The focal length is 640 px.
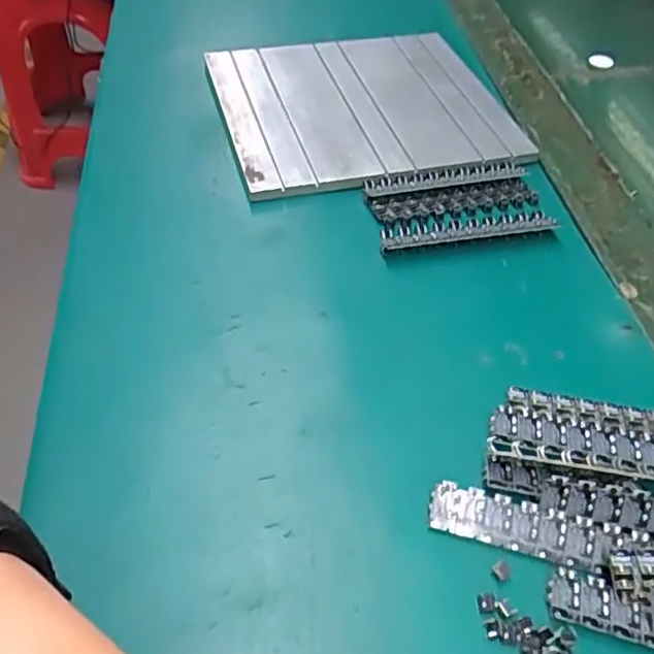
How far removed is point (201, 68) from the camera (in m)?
0.50

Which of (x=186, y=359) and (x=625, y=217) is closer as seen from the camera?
(x=186, y=359)

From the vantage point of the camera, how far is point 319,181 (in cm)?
40.1

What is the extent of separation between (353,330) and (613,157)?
251 mm

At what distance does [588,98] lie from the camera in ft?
1.66

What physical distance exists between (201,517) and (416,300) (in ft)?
0.54

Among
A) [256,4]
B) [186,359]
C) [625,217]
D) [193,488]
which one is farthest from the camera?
[256,4]

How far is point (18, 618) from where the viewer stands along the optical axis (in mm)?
171

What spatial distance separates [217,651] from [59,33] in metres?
1.71

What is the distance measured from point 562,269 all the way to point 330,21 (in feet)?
2.18

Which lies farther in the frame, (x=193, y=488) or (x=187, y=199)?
(x=187, y=199)

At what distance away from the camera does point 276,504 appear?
0.27 metres

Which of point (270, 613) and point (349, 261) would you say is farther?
point (349, 261)

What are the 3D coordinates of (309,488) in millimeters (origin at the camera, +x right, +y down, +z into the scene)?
(-7, 70, 275)

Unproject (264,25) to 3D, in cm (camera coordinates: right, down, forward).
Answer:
(-7.3, -35.5, 74.9)

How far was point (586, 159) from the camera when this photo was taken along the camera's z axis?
443mm

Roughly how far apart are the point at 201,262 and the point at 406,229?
0.12 metres

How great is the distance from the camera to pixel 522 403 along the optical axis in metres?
0.30

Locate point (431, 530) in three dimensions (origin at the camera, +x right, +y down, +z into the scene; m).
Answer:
(0.043, 0.084, 0.263)

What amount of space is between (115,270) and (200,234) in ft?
0.18

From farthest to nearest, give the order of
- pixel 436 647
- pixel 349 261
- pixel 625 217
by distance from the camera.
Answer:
pixel 625 217 > pixel 349 261 > pixel 436 647

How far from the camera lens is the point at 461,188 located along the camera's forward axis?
40.7 centimetres

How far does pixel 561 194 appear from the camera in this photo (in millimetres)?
414
